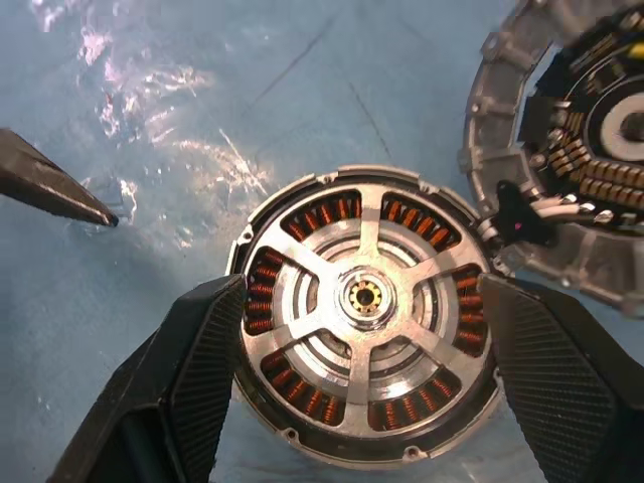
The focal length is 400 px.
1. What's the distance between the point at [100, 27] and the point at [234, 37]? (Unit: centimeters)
8.5 cm
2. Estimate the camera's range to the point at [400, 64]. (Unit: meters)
0.216 m
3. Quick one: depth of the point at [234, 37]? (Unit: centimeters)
23.0 cm
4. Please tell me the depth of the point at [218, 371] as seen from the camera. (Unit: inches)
3.1 in
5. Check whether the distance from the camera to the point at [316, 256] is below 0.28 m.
Yes
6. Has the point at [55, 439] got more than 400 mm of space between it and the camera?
No
